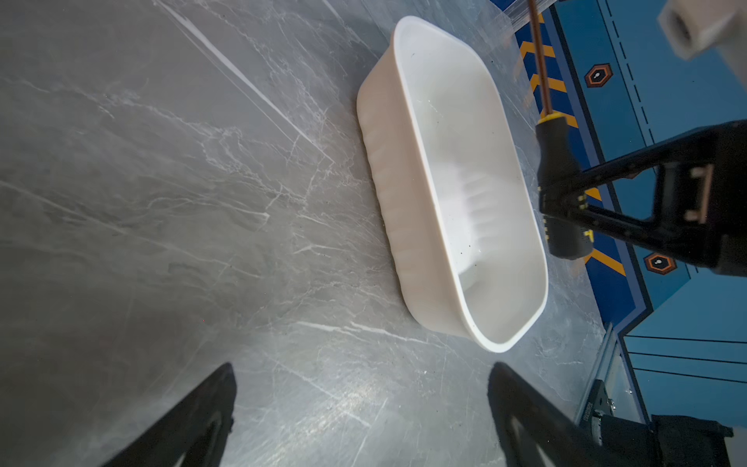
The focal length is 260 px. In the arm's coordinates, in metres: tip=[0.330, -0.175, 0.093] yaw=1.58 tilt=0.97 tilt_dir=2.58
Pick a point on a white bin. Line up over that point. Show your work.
White bin: pixel (465, 240)
Where the gripper would land: (288, 354)
Error right in the image ~ 0.192 m
Error up in the image ~ 0.095 m
Image right, in the arm's axes = (cos(yaw), sin(yaw)) = (cos(1.58), sin(1.58)) = (-0.009, 1.000)
Image up, in the arm's axes = (-sin(yaw), cos(yaw)) = (-1.000, -0.009)
Move = error right * image right + error up * image up = 0.192 * (-0.009, 1.000) + 0.095 * (-1.000, -0.009) = (-0.097, 0.191) m
New position = tip + move = (0.330, -0.175) + (-0.097, 0.191) = (0.233, 0.016) m
Length of the move = sqrt((-0.097)**2 + 0.191**2) = 0.214 m
Lined up before the move (within 0.02 m)? 0.214 >= 0.02, so no
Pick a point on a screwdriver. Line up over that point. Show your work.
Screwdriver: pixel (569, 239)
Where the gripper would land: (288, 354)
Error right in the image ~ 0.161 m
Error up in the image ~ 0.070 m
Image right, in the arm's axes = (cos(yaw), sin(yaw)) = (cos(1.58), sin(1.58)) = (-0.009, 1.000)
Image up, in the arm's axes = (-sin(yaw), cos(yaw)) = (-1.000, -0.009)
Move = error right * image right + error up * image up = 0.161 * (-0.009, 1.000) + 0.070 * (-1.000, -0.009) = (-0.071, 0.160) m
New position = tip + move = (0.330, -0.175) + (-0.071, 0.160) = (0.259, -0.015) m
Length of the move = sqrt((-0.071)**2 + 0.160**2) = 0.175 m
Lined up before the move (within 0.02 m)? 0.175 >= 0.02, so no
